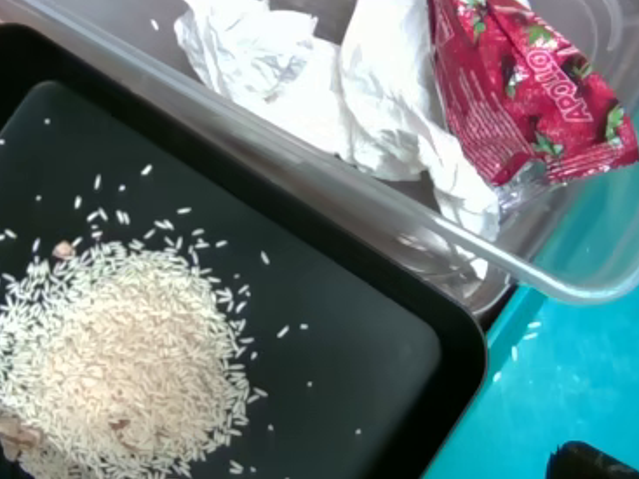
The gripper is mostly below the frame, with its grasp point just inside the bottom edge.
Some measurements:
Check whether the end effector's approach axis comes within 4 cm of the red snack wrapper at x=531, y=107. no
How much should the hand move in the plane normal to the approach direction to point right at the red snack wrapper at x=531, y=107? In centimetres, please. right: 9.4 cm / up: 3.3 cm
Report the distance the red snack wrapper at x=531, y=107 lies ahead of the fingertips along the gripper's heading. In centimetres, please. roughly 14.4 cm
